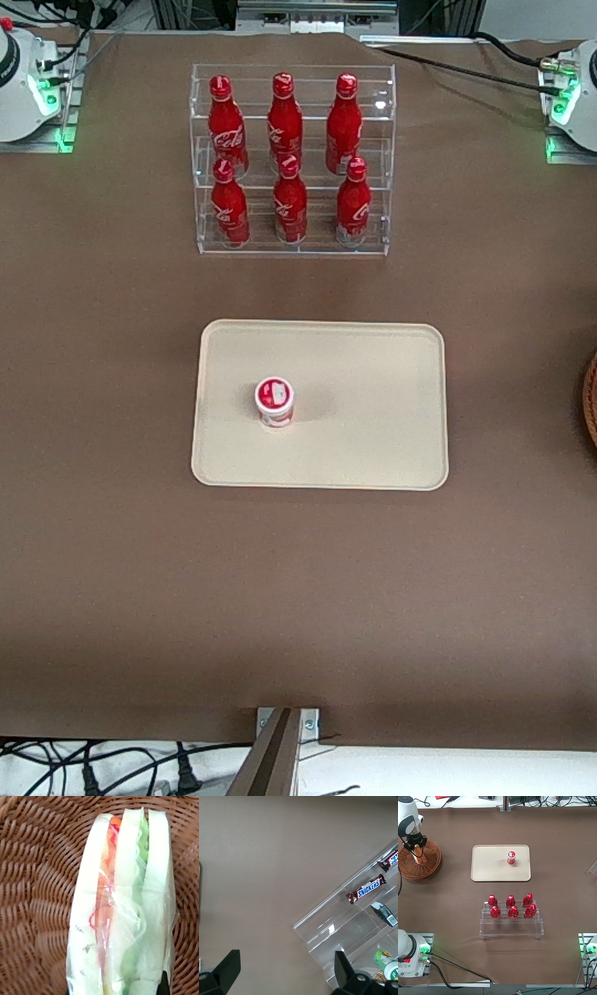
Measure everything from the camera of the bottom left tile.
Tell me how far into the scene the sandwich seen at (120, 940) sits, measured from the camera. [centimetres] about 14.1 cm
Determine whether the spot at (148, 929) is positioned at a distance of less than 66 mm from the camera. nope
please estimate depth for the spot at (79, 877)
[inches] about 6.6 in
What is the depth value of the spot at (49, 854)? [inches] about 11.8 in
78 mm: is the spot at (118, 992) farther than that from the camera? yep
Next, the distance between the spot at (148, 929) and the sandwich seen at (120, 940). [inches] about 0.6 in
